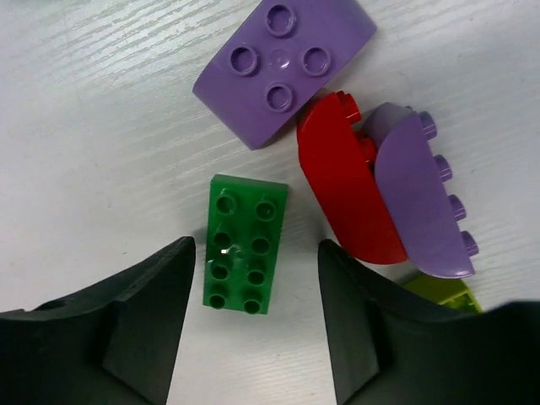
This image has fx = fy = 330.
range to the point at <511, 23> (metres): 0.112
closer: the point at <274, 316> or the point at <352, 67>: point at <352, 67>
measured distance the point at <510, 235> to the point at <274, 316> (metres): 0.113
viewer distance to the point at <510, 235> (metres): 0.142
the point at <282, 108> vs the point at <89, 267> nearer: point at <282, 108>
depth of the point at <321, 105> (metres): 0.098
